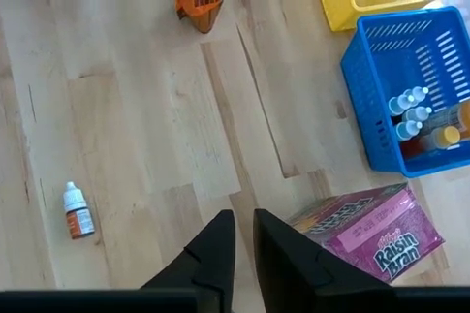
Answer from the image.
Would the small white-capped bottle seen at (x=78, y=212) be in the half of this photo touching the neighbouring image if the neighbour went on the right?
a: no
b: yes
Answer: a
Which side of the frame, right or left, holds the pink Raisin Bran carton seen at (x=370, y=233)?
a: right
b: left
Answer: a
